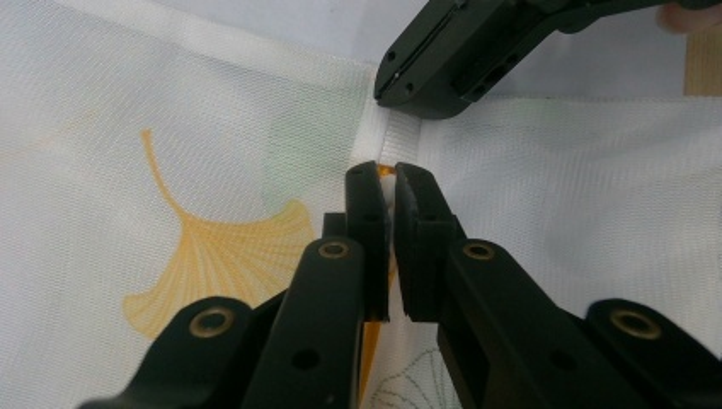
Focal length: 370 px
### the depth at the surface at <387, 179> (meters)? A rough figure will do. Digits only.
0.10

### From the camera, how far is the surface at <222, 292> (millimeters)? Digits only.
99

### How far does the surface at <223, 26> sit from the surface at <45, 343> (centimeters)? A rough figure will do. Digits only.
10

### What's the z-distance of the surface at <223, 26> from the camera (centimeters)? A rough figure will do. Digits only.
12

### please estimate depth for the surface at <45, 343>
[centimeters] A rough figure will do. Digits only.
9

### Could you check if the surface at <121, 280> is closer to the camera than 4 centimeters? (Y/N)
N

